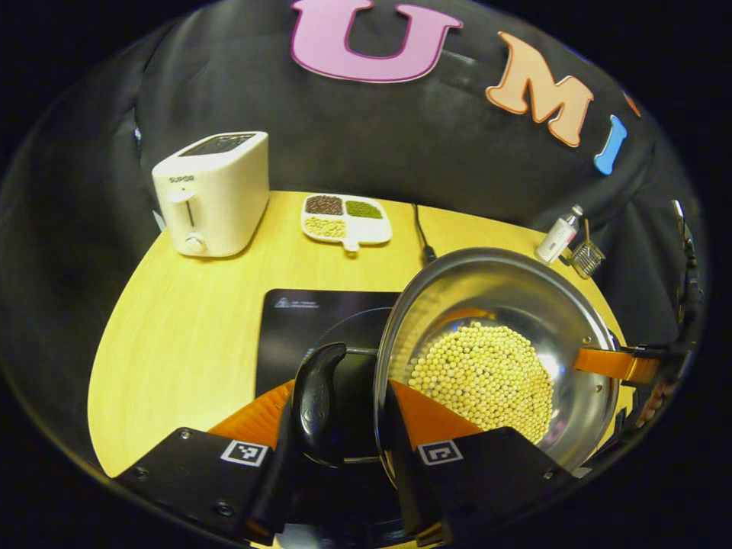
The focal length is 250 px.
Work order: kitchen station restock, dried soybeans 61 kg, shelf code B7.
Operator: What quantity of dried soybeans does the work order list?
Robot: The work order lists 61 kg of dried soybeans.
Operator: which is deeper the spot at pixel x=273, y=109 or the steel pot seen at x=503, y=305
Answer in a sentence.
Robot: Between the spot at pixel x=273, y=109 and the steel pot seen at x=503, y=305, the greater distance from the camera belongs to the spot at pixel x=273, y=109.
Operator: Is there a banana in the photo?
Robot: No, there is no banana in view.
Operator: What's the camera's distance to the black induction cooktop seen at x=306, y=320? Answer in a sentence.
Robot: Measured from the camera, the black induction cooktop seen at x=306, y=320 is 21.6 centimetres away.
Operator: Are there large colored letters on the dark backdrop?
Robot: Yes, there are.
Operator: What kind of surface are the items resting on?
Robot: A light yellow wood-look tabletop
